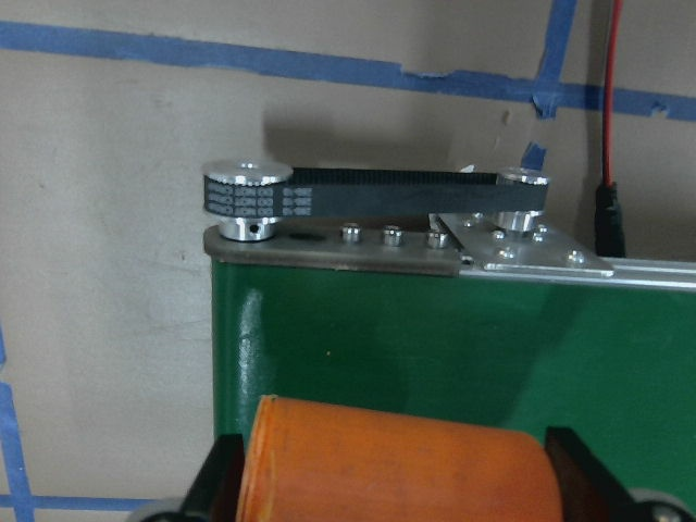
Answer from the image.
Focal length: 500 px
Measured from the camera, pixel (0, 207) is 22 cm away.
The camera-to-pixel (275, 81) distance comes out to 20 cm.
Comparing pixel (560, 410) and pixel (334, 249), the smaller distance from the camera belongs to pixel (334, 249).
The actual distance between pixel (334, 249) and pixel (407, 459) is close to 7 cm.
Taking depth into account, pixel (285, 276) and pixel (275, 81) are 9 cm apart.
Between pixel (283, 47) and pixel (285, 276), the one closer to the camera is pixel (285, 276).
